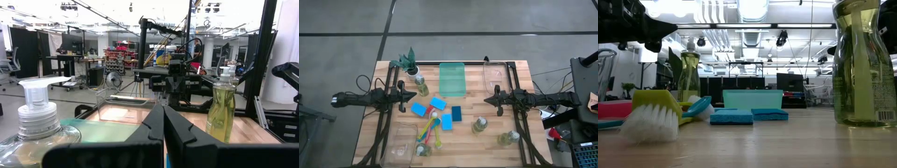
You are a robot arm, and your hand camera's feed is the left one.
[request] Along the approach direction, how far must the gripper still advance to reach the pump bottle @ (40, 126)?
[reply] About 1.0 centimetres.
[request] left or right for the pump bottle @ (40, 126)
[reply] My answer: left.
